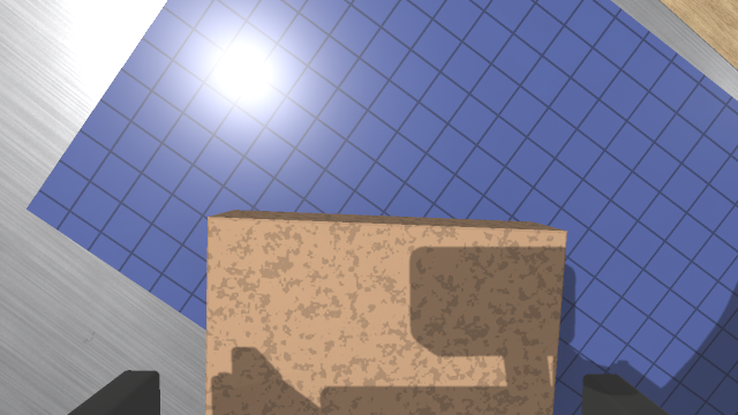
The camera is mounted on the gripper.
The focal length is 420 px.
The forward distance from the fingertips along the tool axis to the box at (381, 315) is 4.8cm.
Aligning the TCP with point (269, 371) requires a shift to the left.
The gap between the jaw tips and point (127, 324) is about 13.3cm.
